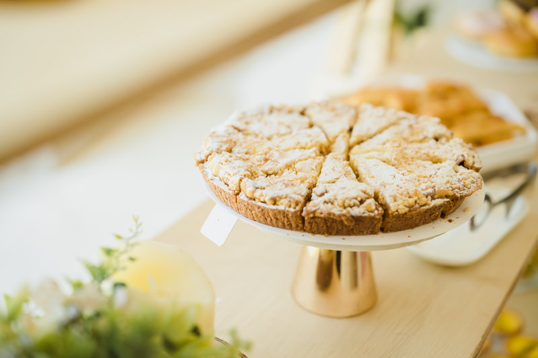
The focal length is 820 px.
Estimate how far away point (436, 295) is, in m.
0.81
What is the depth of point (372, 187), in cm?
69.6
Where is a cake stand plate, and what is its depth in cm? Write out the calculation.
Position in the image: (348, 259)
Edges: (206, 235), (479, 209)
Span in the image = sqrt((479 - 206)^2 + (235 - 209)^2) = 274 px
Physical span ≈ 25.6 cm
Distance from the camera = focal length * physical span / span in the image = 820 * 25.6 / 274 = 76.6 cm
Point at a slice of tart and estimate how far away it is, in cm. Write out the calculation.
Position in the image: (415, 188)
Edges: (360, 179), (479, 188)
Span in the image = sqrt((479 - 360)^2 + (188 - 179)^2) = 119 px
Physical span ≈ 10.2 cm
Distance from the camera = focal length * physical span / span in the image = 820 * 10.2 / 119 = 70.3 cm
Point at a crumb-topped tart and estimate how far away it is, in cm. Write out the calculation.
Position in the image: (338, 168)
Edges: (197, 160), (479, 176)
Span in the image = sqrt((479 - 197)^2 + (176 - 160)^2) = 282 px
Physical span ≈ 25.0 cm
Distance from the camera = focal length * physical span / span in the image = 820 * 25.0 / 282 = 72.7 cm
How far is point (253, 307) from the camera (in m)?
0.79
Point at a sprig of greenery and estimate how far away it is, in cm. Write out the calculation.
Position in the image: (113, 256)
Edges: (75, 289), (141, 222)
Span in the image = sqrt((141 - 75)^2 + (289 - 222)^2) = 94 px
Physical span ≈ 7.1 cm
Distance from the camera = focal length * physical span / span in the image = 820 * 7.1 / 94 = 61.9 cm
